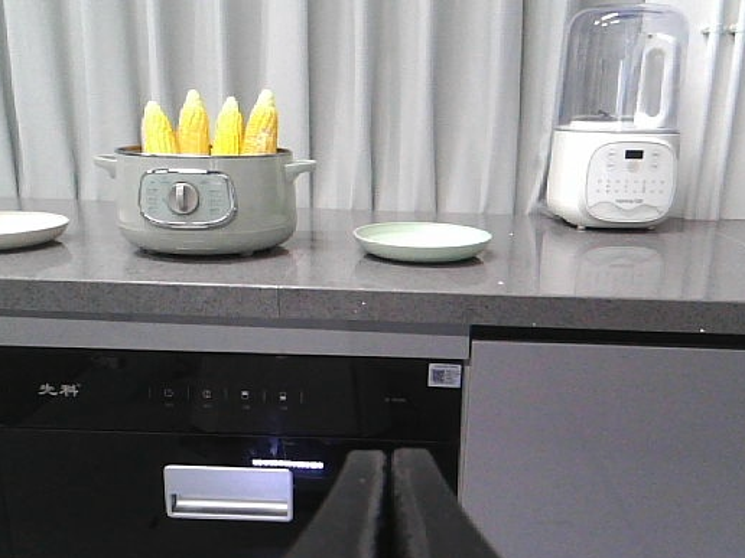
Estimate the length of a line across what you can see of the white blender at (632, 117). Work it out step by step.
True size ≈ 21.8 cm
Edges: (556, 112), (676, 120)
Size in pixels = √((676 - 556)² + (120 - 112)²) = 120 px
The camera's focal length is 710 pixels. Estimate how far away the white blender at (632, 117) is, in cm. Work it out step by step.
Distance from the camera = focal length · true size / size in pixels = 710 · 21.8 / 120 = 129.0 cm
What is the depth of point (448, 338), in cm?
84.4
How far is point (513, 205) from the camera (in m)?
1.415
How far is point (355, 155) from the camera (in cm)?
138.5
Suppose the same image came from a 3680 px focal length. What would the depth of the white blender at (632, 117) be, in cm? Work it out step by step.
Distance from the camera = focal length · true size / size in pixels = 3680 · 21.8 / 120 = 668.5 cm
